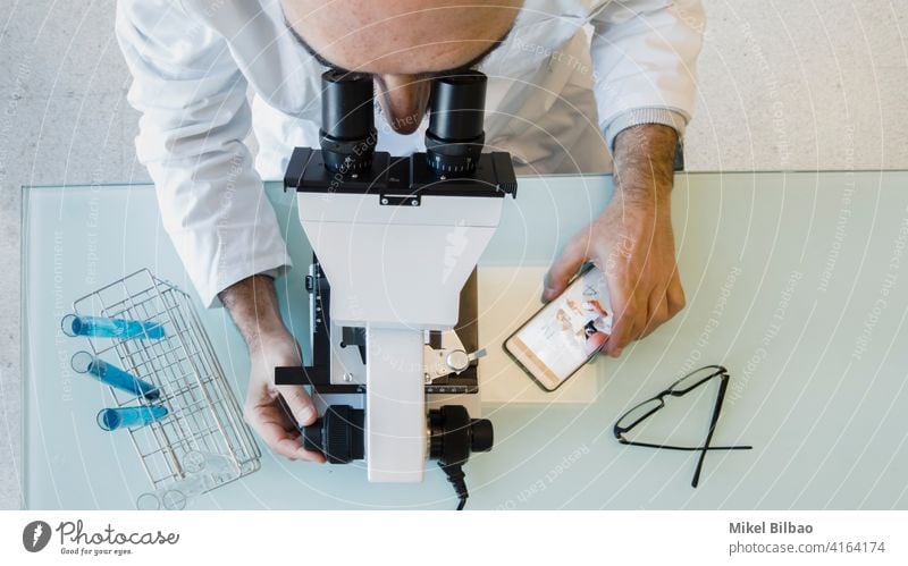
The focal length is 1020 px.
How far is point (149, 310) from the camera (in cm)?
108.1
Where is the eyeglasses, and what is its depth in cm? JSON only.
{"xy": [680, 391], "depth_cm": 104.5}
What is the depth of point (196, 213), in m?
1.044
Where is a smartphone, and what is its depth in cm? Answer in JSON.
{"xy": [564, 331], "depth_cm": 105.2}
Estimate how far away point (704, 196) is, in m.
1.101
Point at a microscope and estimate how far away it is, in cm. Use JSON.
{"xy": [397, 280], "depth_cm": 80.0}
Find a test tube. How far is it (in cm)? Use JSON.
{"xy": [110, 327], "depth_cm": 103.5}
